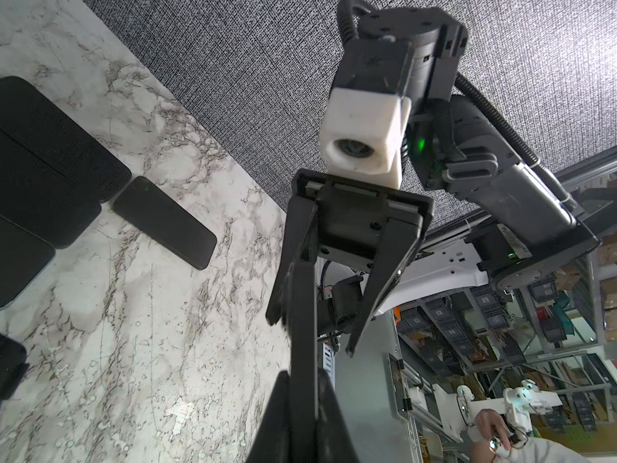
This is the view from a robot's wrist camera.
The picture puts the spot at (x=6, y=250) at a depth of 0.222 metres.
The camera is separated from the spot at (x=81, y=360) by 0.238 metres.
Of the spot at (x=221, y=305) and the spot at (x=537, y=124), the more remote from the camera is the spot at (x=537, y=124).
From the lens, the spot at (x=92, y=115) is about 0.354 metres away.
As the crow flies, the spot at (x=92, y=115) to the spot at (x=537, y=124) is 0.853 metres.
